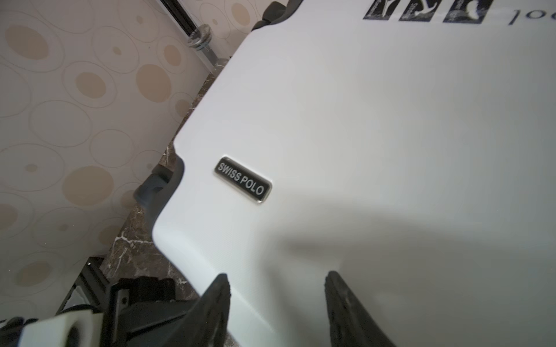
Edge to edge, the small black oblong badge at (234, 174) spans 1.6cm.
Along the camera's viewing axis, the small black oblong badge at (234, 174) is 15.6cm out.
